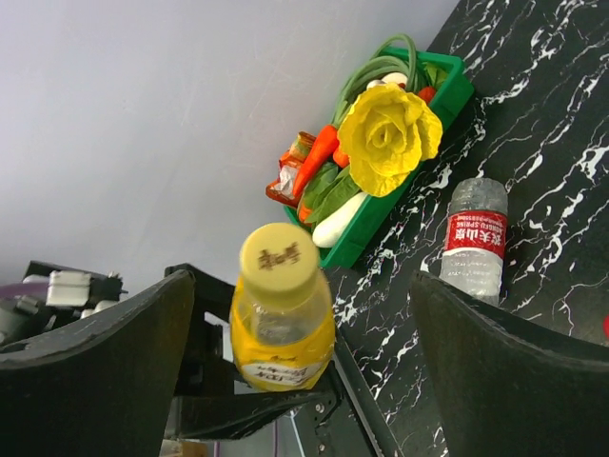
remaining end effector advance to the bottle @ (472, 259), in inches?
6.2 inches forward.

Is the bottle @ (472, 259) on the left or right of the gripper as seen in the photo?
Right, no doubt.

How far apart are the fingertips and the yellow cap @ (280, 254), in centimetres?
About 1.6 centimetres straight-line.

